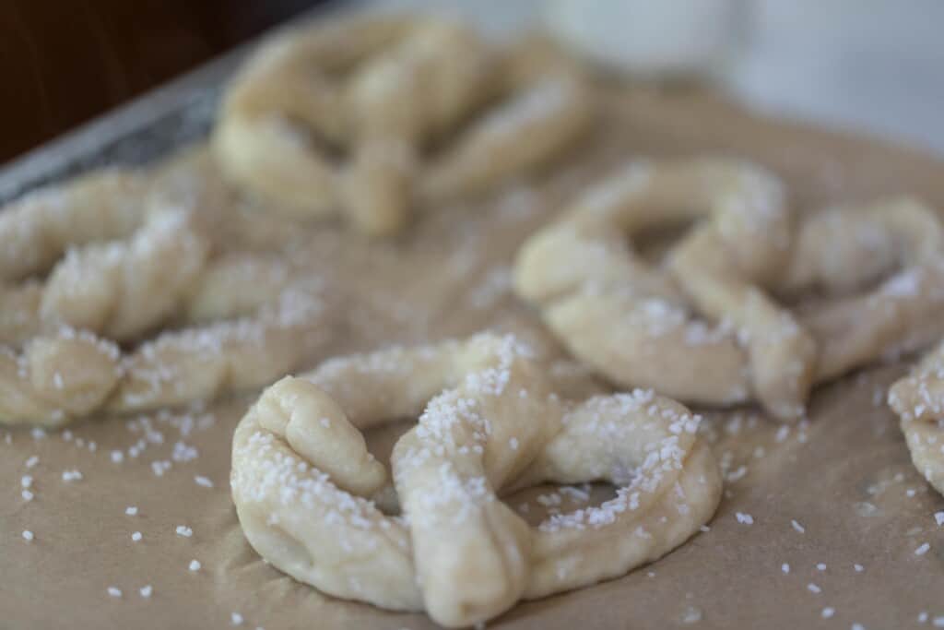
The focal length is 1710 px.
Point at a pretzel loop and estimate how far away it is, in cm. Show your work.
Location: (386, 118)
Endpoints: (217, 129), (587, 107)
Apparent span = √((587 - 217)² + (129 - 107)²) = 371 px
Physical span ≈ 12.5 cm
Depth = focal length · physical span / apparent span = 1710 · 12.5 / 371 = 57.6 cm
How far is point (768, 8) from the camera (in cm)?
69.7
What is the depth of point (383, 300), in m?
0.53
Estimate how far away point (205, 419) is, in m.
0.48
